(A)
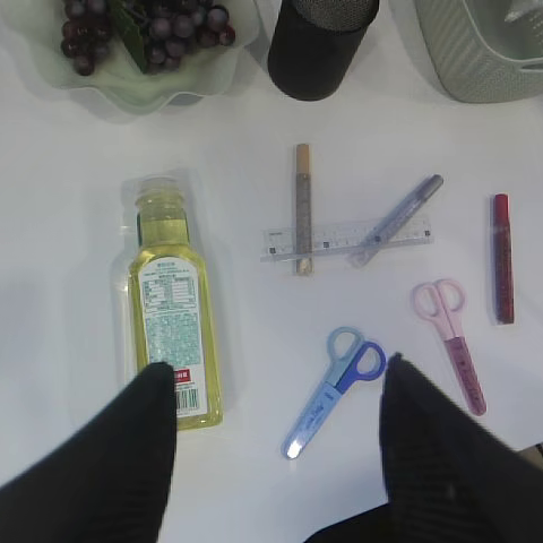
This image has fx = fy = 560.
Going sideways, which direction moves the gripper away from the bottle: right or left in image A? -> Right
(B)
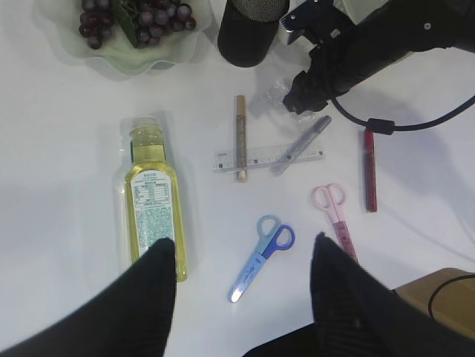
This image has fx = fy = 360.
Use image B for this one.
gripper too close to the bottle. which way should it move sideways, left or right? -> Right
